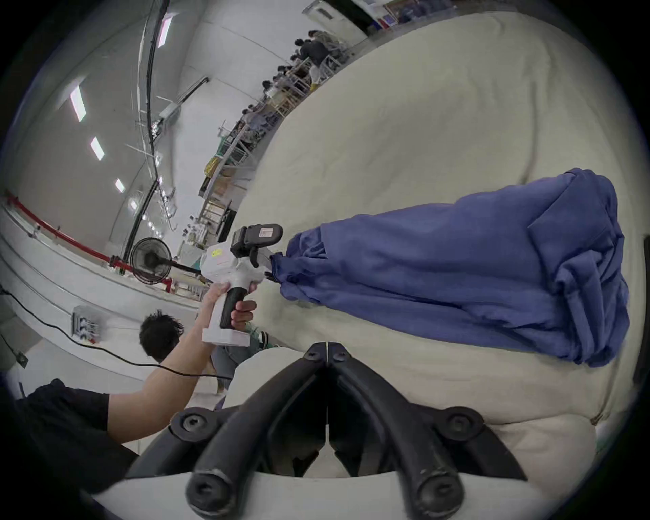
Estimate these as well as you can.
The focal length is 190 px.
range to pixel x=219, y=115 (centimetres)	674.6
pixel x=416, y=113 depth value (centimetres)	27.1
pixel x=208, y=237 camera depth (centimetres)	433.2
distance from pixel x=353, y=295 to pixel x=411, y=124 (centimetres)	32.1
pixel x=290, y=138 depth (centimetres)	83.5
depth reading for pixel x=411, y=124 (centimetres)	27.3
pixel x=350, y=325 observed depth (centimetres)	24.7
